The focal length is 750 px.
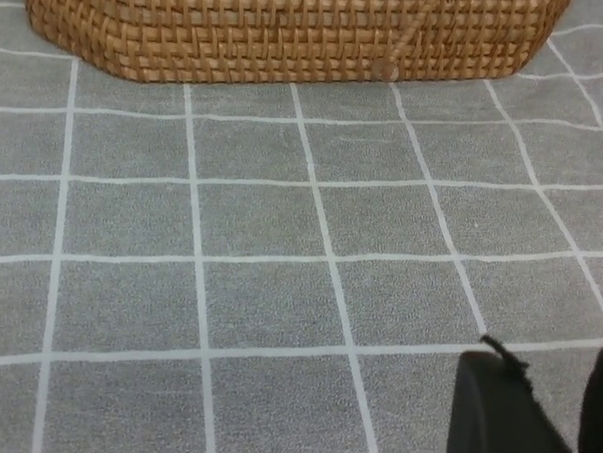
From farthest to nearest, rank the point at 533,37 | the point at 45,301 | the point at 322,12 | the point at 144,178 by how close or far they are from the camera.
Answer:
1. the point at 533,37
2. the point at 322,12
3. the point at 144,178
4. the point at 45,301

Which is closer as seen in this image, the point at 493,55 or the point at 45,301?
the point at 45,301

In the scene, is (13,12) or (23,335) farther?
(13,12)

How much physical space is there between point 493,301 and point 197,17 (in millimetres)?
164

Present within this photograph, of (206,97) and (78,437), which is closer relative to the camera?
(78,437)

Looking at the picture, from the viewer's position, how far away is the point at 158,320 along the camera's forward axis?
0.24m

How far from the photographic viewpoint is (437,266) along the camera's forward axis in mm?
283

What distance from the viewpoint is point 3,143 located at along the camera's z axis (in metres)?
0.29

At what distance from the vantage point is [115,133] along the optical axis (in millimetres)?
303

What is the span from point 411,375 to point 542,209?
0.11 metres

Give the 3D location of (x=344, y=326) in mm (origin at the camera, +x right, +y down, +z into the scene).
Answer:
(14, 34, 255)

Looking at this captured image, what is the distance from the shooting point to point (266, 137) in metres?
0.32

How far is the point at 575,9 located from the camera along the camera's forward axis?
1.475 ft

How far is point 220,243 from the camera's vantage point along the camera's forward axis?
27.2 cm

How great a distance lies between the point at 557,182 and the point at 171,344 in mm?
186

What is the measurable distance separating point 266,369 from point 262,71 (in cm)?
15.4

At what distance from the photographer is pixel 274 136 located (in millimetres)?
320

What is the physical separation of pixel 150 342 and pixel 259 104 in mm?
137

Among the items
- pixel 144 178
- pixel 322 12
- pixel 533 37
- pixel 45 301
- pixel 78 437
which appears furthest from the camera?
pixel 533 37

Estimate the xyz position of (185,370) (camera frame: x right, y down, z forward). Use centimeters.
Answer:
(-3.6, 4.4, 23.1)

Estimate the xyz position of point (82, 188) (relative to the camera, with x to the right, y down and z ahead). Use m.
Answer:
(-0.082, -0.014, 0.278)

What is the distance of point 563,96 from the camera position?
15.02 inches

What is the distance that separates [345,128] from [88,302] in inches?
5.67
